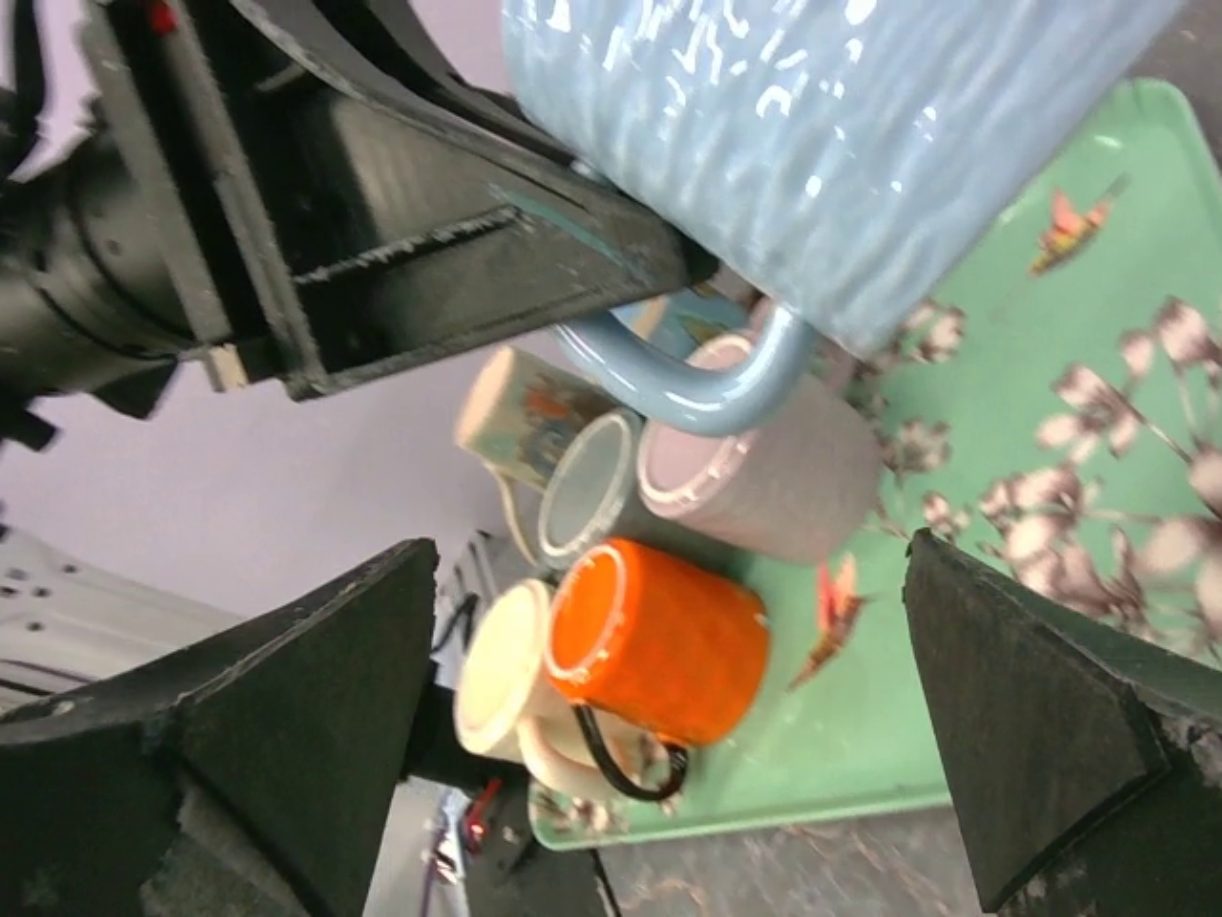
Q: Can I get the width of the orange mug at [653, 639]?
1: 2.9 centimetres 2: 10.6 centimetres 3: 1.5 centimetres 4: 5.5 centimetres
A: 2
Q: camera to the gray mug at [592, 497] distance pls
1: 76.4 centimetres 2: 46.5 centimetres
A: 2
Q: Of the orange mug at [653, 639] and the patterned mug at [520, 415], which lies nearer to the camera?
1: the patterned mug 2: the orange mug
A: 2
